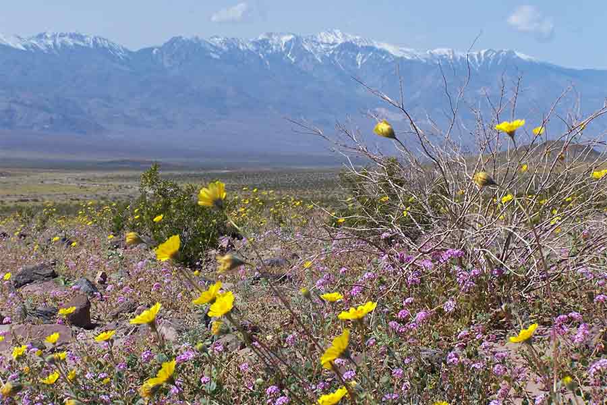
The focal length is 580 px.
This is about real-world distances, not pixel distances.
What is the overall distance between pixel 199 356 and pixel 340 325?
2.79 feet

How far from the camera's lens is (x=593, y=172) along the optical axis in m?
3.78

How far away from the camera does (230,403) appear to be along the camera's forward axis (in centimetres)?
268

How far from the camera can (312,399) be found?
91.4 inches

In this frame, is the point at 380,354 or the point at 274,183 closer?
the point at 380,354

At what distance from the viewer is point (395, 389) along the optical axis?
257 centimetres

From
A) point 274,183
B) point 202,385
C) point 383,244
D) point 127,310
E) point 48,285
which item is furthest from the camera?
point 274,183

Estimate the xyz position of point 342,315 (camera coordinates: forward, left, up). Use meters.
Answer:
(2.01, -0.14, -0.39)

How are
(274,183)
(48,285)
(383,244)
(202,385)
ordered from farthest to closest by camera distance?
(274,183) → (48,285) → (383,244) → (202,385)

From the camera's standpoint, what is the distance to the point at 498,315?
3350 millimetres

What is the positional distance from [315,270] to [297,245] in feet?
5.03

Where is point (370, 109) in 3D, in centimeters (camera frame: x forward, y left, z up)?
(426, -50, 68)

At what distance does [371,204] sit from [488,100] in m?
2.37

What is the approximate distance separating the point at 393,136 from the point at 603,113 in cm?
169

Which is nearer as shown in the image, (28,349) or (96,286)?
(28,349)

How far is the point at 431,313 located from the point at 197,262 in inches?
174

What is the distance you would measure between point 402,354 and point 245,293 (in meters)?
2.09

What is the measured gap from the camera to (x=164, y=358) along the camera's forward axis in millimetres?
2928

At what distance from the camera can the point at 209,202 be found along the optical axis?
2.21 m

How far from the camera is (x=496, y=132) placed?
3.73 metres

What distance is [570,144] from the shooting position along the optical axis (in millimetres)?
3715

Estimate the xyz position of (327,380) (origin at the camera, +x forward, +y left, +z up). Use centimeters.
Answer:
(283, -12, -87)
